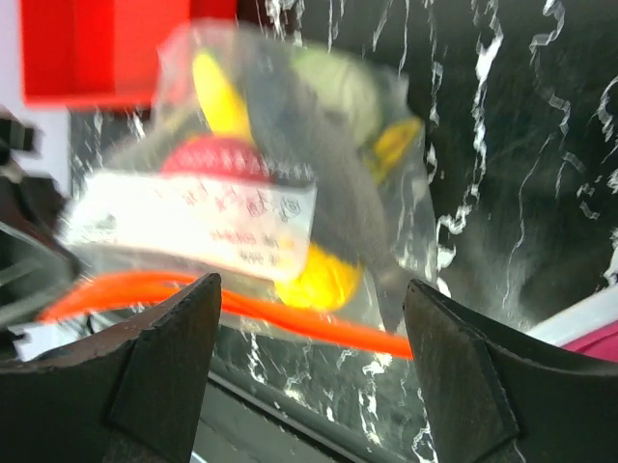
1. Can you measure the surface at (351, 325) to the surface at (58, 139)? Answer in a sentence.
From the surface at (351, 325) to the surface at (58, 139) it is 74.4 cm.
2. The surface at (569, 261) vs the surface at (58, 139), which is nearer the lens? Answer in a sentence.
Between the surface at (58, 139) and the surface at (569, 261), the nearer to the camera turns out to be the surface at (569, 261).
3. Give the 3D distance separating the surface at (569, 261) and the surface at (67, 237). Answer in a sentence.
The direct distance between the surface at (569, 261) and the surface at (67, 237) works out to 32.4 cm.
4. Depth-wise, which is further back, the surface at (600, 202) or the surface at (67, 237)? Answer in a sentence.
Measured from the camera, the farther of the surface at (600, 202) and the surface at (67, 237) is the surface at (600, 202).
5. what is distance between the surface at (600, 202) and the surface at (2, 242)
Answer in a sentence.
The vector from the surface at (600, 202) to the surface at (2, 242) has a length of 39.1 cm.
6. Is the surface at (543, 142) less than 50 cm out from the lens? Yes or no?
yes
